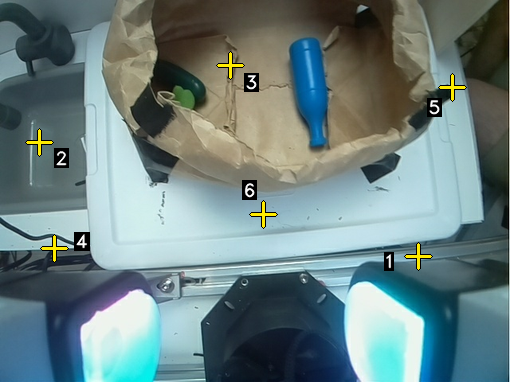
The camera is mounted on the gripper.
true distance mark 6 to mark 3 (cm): 17.2
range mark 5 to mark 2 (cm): 56.9
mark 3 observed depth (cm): 29.2
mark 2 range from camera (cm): 37.9
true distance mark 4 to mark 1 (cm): 42.4
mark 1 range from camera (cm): 28.1
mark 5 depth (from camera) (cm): 29.0
